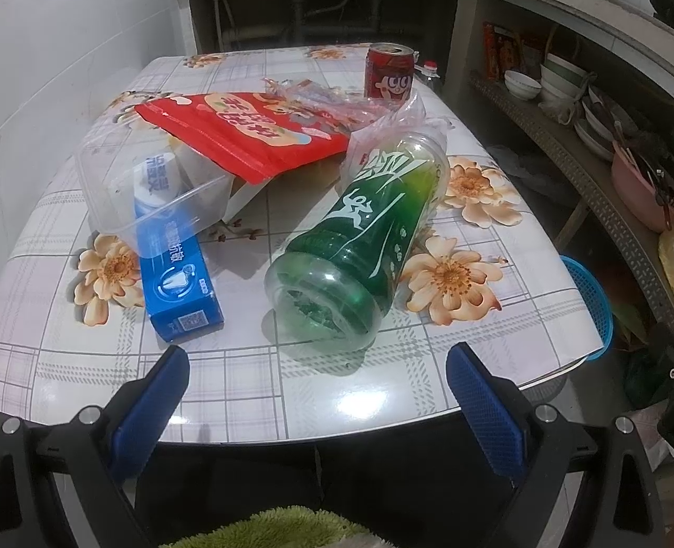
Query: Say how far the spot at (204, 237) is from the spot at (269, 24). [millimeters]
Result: around 1512mm
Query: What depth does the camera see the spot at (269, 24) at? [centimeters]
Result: around 119.3cm
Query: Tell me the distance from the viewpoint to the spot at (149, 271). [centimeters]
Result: around 18.9cm
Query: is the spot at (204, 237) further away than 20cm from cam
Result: yes
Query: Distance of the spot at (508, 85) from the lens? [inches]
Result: around 30.5in
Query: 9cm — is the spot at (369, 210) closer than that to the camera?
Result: no
